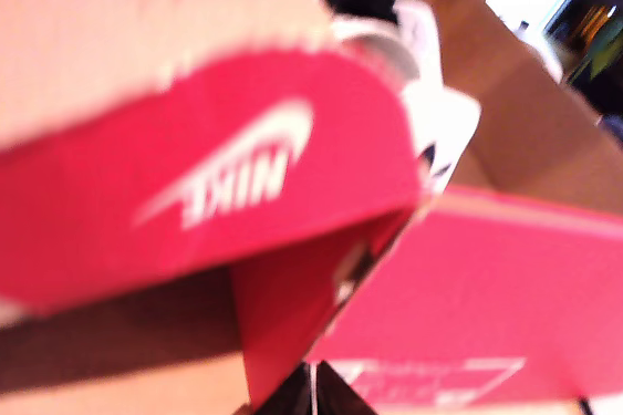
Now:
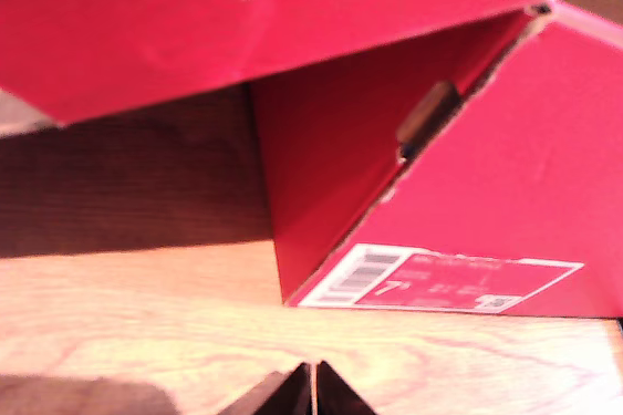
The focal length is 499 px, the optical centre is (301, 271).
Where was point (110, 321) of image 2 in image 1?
out of view
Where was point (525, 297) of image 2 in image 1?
[481, 391]
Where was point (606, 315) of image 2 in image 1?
[565, 398]
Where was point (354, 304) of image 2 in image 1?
hidden
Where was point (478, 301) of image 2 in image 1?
[438, 400]
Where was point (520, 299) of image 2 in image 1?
[477, 394]
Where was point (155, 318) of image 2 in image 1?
out of view
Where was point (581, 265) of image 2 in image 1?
[524, 358]
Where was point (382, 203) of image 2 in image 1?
[325, 335]
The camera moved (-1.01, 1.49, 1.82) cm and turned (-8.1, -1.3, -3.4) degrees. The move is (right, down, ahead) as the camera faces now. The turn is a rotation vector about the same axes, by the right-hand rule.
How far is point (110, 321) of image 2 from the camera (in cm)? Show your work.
Match in image 1: out of view, so can't triangulate
Estimated depth ≈ 14.8 cm
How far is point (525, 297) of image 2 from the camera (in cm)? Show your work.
Match in image 1: (481, 391)
Lens distortion: small
Without the rotation = (481, 391) rotated by (8.1, 1.3, 3.4) degrees = (484, 330)
Shift in x = 484 - 525 = -41 px
Pixels from centre = 484 - 301 = 183 px
Depth = (focal length · move right - pixels from centre · move ahead) / shift = (499 · (-1.01) - 183 · 1.82) / (-41) = (-503.99 - 333.06) / (-41) = -837.05 / (-41) = 20.4 cm
